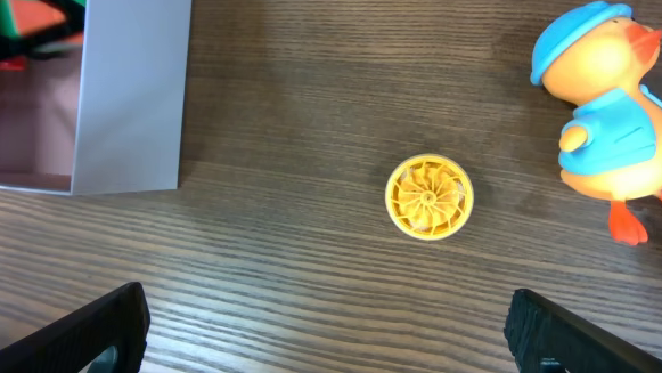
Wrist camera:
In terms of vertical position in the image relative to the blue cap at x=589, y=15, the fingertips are further down.
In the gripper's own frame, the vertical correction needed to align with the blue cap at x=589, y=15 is 6 cm up.
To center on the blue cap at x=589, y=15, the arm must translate right.
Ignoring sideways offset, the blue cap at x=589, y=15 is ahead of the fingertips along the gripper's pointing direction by 13 cm.
